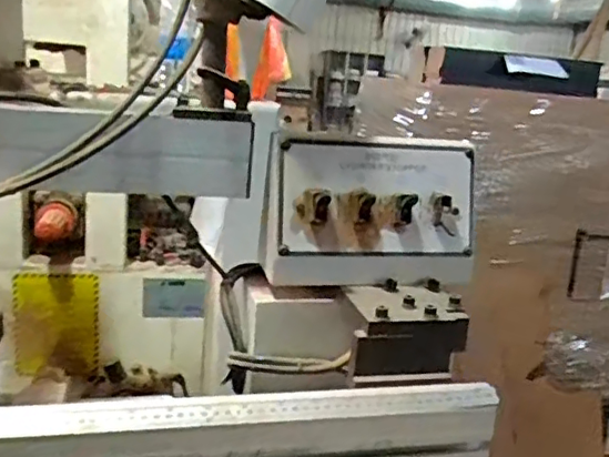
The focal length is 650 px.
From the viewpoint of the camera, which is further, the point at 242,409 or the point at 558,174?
the point at 558,174

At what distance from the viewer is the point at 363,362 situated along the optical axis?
61.9cm

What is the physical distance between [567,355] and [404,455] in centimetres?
210.8

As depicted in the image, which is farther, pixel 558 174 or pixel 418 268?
pixel 558 174

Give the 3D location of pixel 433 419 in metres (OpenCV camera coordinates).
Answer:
(0.119, 0.177, 0.603)

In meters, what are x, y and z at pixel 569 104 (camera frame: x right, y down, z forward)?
(0.945, -0.441, 2.324)

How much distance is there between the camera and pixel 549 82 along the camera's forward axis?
2.34 m

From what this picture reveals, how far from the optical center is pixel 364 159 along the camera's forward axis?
70.2 cm

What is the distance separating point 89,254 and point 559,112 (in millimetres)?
1691

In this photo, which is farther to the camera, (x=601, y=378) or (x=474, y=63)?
(x=601, y=378)

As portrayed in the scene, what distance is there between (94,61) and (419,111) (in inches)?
46.12

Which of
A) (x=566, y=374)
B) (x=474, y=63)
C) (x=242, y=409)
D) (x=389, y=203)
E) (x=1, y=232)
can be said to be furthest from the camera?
(x=566, y=374)

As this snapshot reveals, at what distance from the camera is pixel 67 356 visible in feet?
5.68

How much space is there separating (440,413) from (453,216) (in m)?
0.21

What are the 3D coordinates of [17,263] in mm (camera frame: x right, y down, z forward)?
(-729, 89, 1661)

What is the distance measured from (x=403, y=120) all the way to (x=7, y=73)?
162.3 centimetres

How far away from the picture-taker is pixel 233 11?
2.123ft

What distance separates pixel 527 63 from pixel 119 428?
219.7 centimetres

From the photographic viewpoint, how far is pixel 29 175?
0.63 m

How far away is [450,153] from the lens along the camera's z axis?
716 mm

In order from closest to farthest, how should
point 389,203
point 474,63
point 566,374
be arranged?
1. point 389,203
2. point 474,63
3. point 566,374

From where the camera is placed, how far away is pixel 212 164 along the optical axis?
67.7cm

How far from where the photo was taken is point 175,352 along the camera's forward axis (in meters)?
1.78
